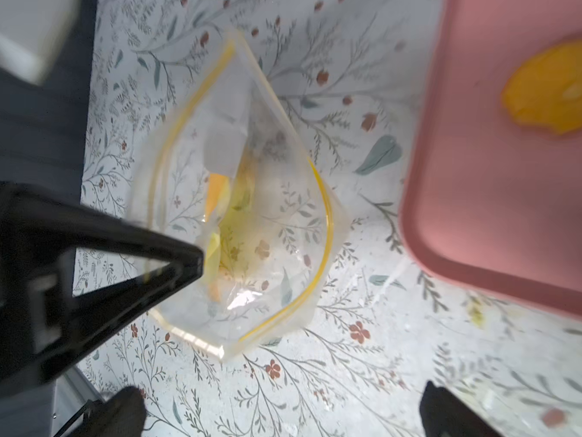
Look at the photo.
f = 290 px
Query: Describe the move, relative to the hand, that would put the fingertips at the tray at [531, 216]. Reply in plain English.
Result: Relative to the jaws and in their own frame, the tray at [531, 216] is 0.122 m to the right, 0.032 m up and 0.074 m forward.
